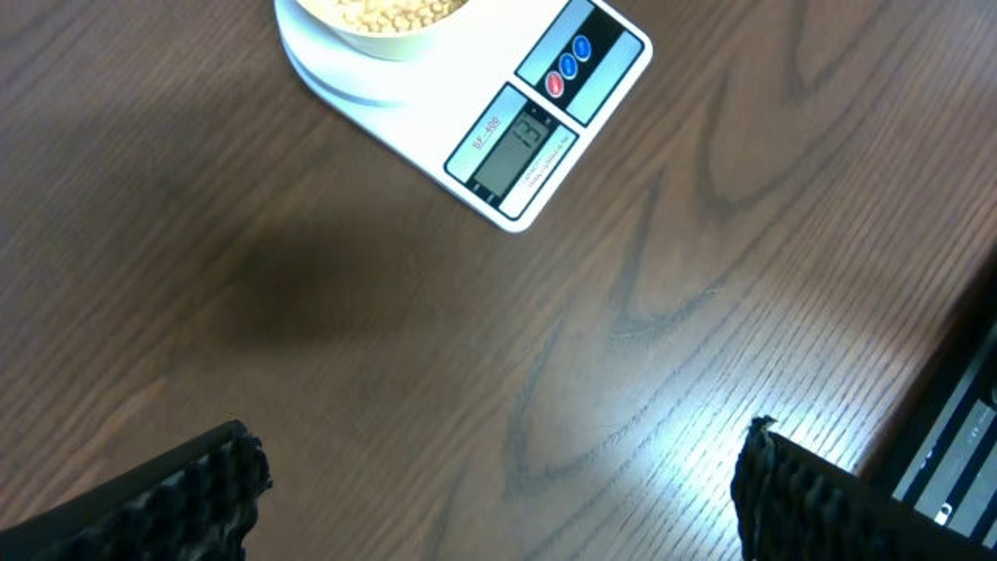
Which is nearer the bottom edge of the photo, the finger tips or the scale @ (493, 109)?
The finger tips
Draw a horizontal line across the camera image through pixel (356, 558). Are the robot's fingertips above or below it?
Above
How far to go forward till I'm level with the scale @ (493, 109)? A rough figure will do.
Roughly 25 cm
